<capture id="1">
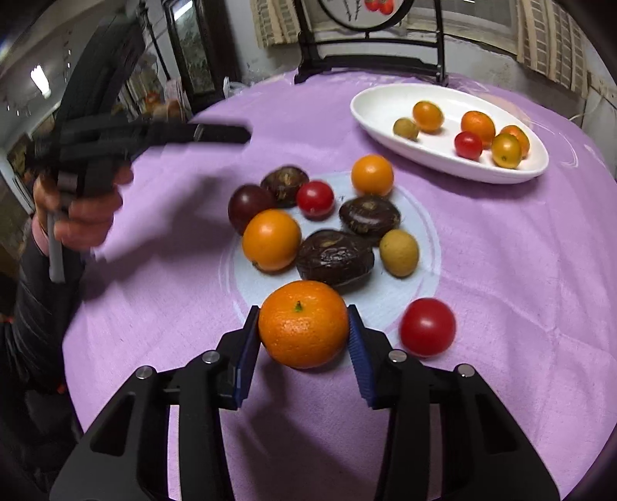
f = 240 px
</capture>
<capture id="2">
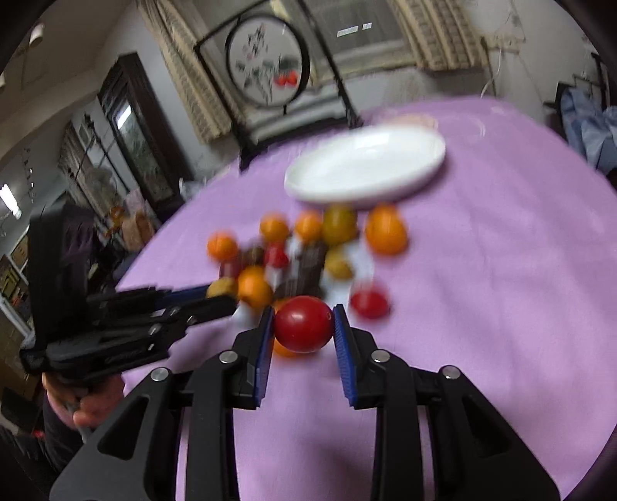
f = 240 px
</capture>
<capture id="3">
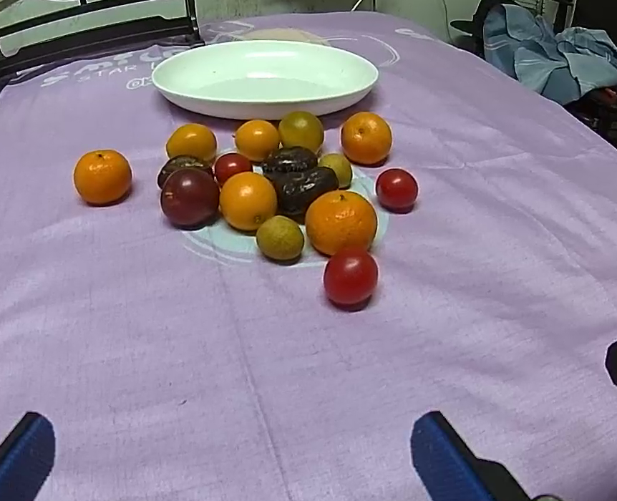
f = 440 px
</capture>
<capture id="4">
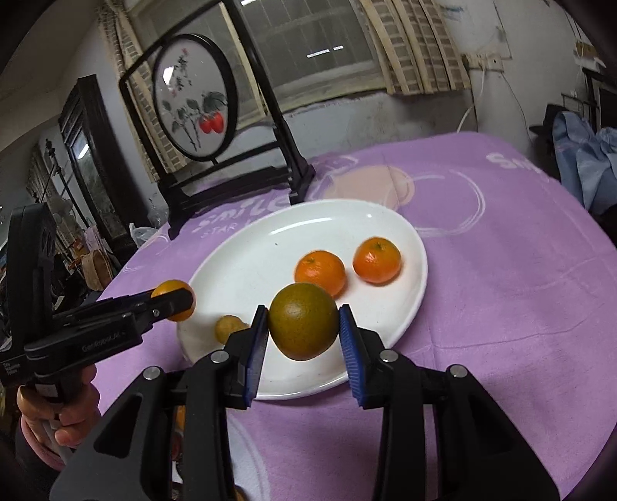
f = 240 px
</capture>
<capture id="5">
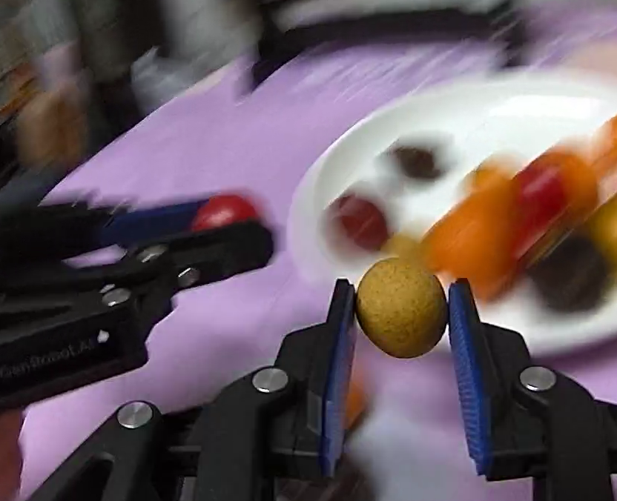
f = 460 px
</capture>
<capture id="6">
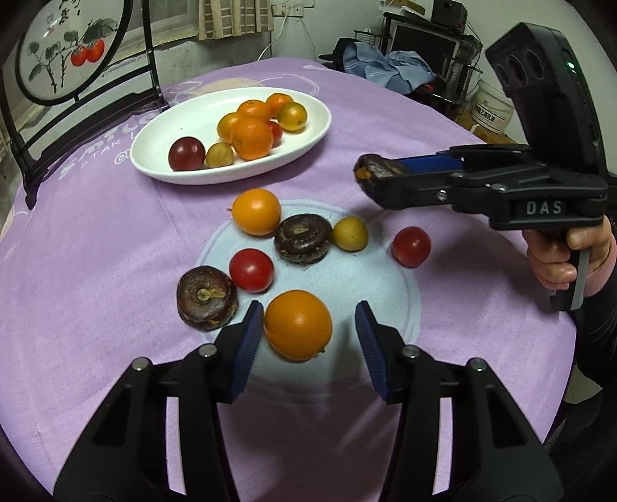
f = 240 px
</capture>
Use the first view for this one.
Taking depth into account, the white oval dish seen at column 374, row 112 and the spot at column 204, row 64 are 1607 mm apart.
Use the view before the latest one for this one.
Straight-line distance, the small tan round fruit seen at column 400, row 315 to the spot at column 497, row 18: 395 mm.
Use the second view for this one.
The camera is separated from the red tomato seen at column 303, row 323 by 105 mm.
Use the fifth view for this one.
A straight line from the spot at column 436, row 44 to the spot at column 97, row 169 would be 443 mm long.
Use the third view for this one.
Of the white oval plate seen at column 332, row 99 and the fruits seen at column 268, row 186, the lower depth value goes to the fruits.
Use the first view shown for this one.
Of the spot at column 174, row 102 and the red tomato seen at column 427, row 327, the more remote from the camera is the spot at column 174, row 102.
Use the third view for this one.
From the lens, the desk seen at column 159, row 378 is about 196 mm away.
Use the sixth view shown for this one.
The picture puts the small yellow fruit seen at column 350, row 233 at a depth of 167 mm.
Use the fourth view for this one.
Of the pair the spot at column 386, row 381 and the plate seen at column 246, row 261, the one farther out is the plate seen at column 246, row 261.
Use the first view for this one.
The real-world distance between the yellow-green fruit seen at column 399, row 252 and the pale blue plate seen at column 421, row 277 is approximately 26 mm.
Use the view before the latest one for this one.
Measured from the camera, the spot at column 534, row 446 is 64 mm away.
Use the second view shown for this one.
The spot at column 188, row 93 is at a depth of 987 mm.
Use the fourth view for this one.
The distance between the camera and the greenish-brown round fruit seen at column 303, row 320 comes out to 106 mm.
